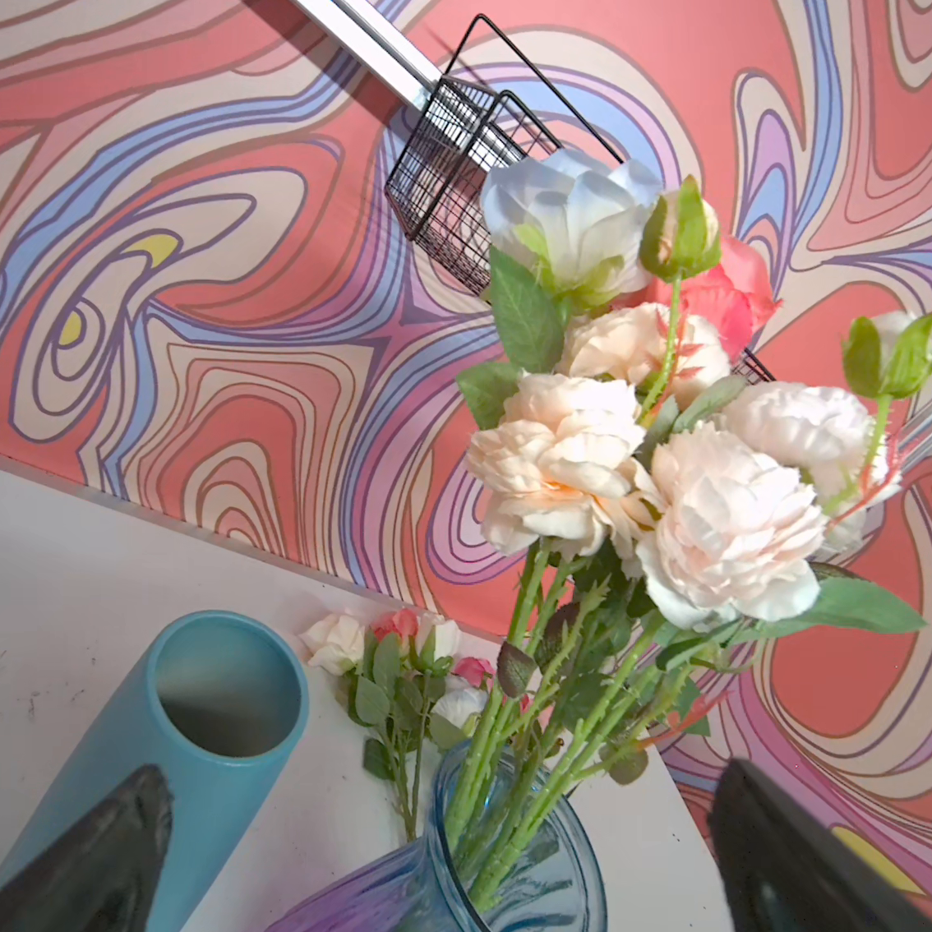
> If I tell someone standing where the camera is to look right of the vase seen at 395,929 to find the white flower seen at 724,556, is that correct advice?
yes
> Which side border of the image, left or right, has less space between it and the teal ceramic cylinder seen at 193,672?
left
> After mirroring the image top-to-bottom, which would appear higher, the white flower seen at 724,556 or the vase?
the vase
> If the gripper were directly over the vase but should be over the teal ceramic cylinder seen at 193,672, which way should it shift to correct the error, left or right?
left
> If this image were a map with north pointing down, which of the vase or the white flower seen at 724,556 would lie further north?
the vase
